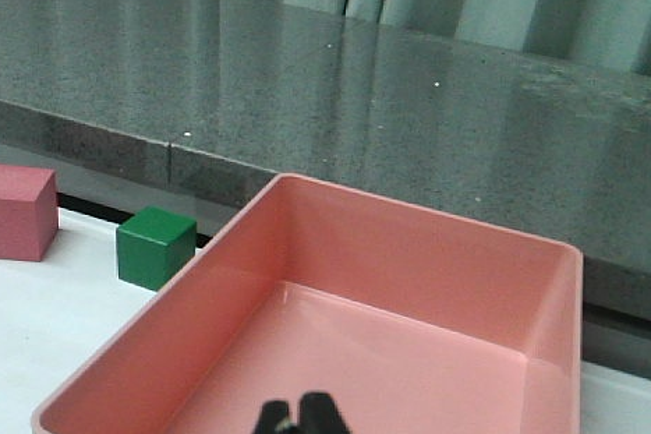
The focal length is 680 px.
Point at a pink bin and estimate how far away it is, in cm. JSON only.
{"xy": [434, 320], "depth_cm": 56.5}
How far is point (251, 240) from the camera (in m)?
0.51
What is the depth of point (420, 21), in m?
1.12
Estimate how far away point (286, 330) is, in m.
0.54
